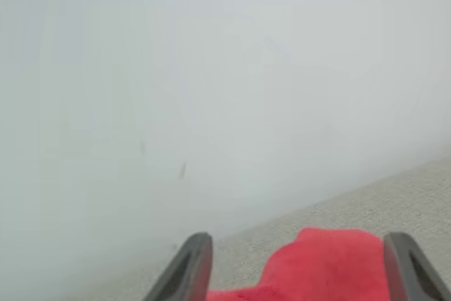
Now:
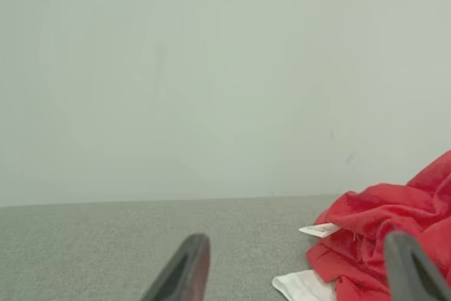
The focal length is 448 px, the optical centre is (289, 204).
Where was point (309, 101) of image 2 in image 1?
[92, 107]
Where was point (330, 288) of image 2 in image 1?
out of view
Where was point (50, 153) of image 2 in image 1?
out of view
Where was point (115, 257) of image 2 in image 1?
out of view
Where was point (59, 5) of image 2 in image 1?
out of view
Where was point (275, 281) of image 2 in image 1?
out of view
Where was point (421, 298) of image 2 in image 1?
on the gripper
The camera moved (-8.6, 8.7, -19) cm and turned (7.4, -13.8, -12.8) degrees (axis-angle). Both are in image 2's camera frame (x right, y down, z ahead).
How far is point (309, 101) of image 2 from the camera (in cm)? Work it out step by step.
Match in image 1: (92, 107)
Lens distortion: small
Corrected for the turn = (92, 107) rotated by (-7.4, 13.8, 12.8) degrees = (230, 144)
Shift in x = 230 - 309 = -79 px
Pixels from centre = 230 - 289 = -59 px
Depth = (focal length * move right - pixels from centre * move ahead) / shift = (448 * (-8.6) - (-59) * (-19)) / (-79) = (-3852.8 - 1121) / (-79) = -4973.8 / (-79) = 63.0 cm
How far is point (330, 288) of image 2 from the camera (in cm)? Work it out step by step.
Match in image 1: out of view, so can't triangulate
Depth by eye ~ 31.3 cm
